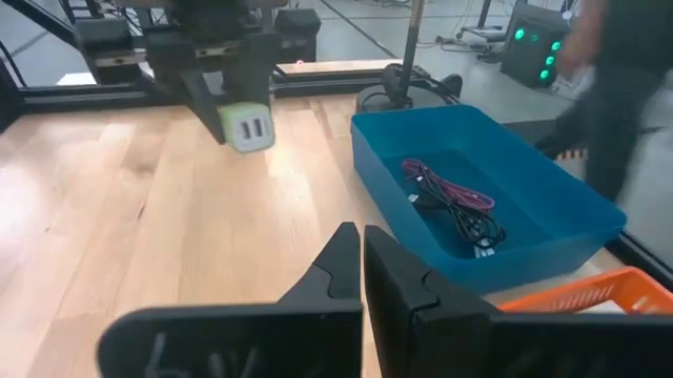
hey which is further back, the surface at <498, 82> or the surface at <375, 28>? surface at <375, 28>
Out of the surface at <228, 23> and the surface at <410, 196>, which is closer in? surface at <228, 23>
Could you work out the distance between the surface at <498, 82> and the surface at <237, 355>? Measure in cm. 374.7
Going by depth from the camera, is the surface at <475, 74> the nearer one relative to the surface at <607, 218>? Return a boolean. False
